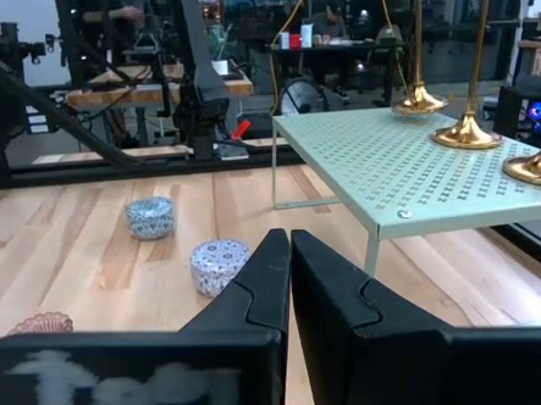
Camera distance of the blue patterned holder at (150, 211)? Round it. The camera sees the blue patterned holder at (150, 211) at a depth of 20 inches.
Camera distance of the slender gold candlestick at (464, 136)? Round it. The camera sees the slender gold candlestick at (464, 136) at a depth of 16 inches.
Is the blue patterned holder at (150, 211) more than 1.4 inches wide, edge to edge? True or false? true
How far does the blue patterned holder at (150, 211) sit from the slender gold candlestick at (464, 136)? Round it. The slender gold candlestick at (464, 136) and the blue patterned holder at (150, 211) are 15 inches apart.
